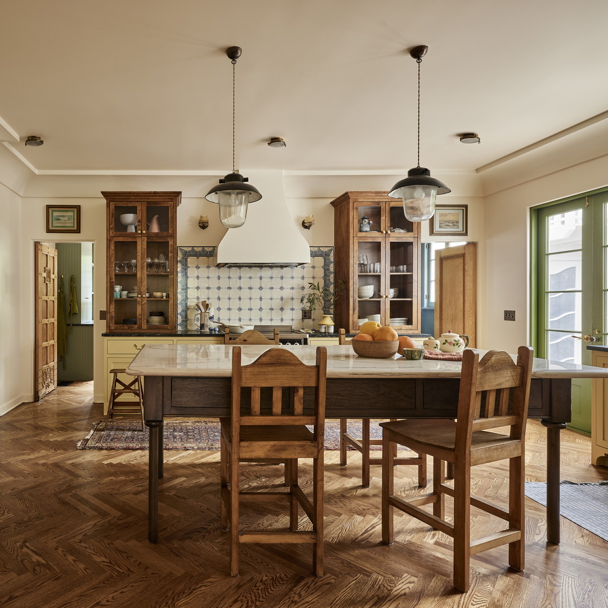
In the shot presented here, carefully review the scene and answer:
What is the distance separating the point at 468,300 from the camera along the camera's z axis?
18.4 ft

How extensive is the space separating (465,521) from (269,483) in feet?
4.76

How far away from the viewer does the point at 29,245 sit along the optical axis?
214 inches

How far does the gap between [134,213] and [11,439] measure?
253cm

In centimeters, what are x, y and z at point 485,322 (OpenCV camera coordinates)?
(215, 22, 557)

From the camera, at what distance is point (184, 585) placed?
1927 millimetres

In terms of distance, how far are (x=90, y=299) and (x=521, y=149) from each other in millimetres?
6162

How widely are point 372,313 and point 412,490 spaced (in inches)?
105

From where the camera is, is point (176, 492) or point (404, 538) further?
point (176, 492)

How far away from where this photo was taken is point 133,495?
2838 millimetres

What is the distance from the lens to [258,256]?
5.09 m

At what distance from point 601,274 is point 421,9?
9.50 feet

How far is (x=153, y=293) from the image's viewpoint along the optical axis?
5234 millimetres

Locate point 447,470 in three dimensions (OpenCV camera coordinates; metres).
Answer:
(0.94, 1.09, 3.08)

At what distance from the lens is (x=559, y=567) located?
6.79 ft

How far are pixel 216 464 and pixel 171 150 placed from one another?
295 cm

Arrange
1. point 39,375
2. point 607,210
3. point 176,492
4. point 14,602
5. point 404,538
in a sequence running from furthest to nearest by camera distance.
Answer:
point 39,375
point 607,210
point 176,492
point 404,538
point 14,602

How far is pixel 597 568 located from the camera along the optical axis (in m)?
2.06

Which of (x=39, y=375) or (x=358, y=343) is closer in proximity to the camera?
(x=358, y=343)

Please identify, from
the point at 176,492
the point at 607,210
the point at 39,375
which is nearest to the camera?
the point at 176,492

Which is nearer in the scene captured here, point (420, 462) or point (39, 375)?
point (420, 462)

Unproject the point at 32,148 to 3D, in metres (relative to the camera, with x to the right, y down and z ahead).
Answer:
(-2.58, -1.48, 4.47)

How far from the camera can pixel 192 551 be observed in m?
2.19
